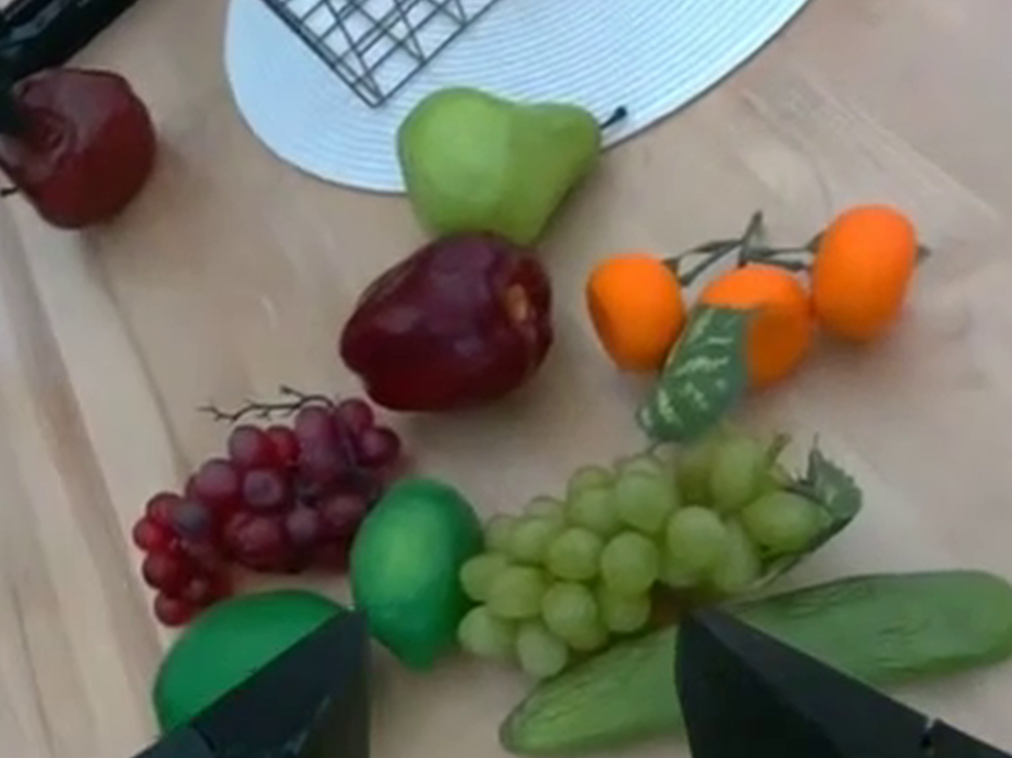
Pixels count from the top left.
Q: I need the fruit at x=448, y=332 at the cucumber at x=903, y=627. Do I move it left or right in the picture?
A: Right.
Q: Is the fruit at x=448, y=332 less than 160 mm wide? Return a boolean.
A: True
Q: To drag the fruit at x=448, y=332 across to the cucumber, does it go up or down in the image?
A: Down.
